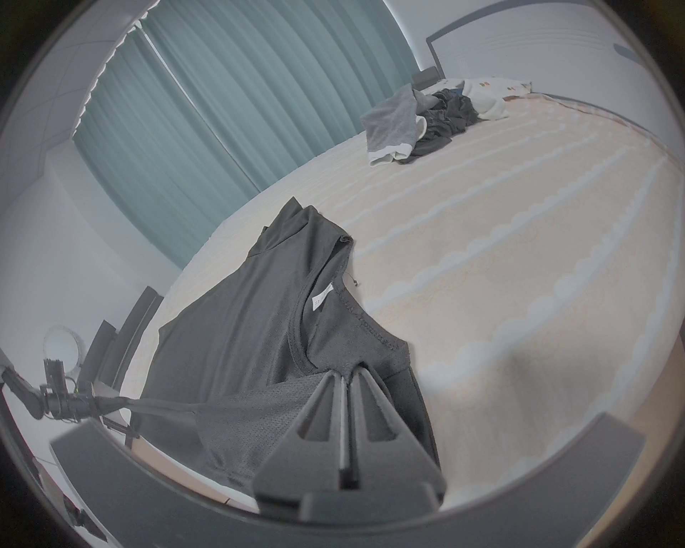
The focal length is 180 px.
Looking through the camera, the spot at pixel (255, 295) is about 25.9 cm away.
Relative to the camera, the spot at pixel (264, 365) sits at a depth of 16.3 cm.
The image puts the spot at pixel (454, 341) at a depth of 10.6 cm.
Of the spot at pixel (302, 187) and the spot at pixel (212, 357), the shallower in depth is the spot at pixel (212, 357).
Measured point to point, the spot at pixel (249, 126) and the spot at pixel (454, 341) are 177.7 cm apart.
